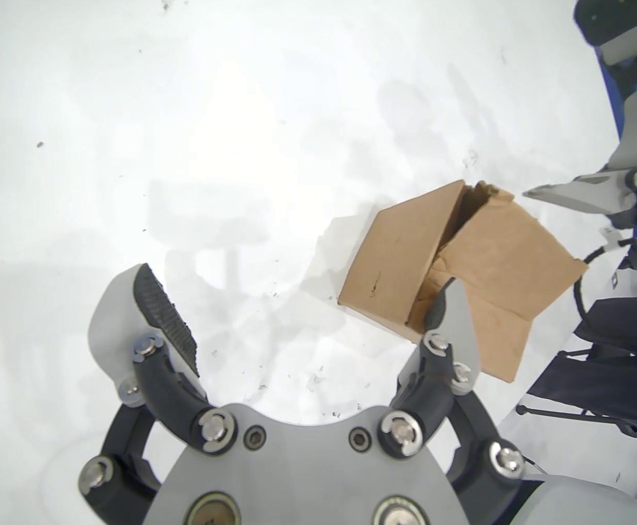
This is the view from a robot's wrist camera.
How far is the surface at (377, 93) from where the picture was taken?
19.7 cm
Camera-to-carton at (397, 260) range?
13.4 cm
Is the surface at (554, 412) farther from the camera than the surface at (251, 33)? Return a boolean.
true
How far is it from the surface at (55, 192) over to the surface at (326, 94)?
18.1 cm
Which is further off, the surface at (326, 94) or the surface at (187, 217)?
the surface at (326, 94)
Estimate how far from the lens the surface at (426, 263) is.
11.4 cm
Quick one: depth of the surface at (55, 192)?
11.7 cm
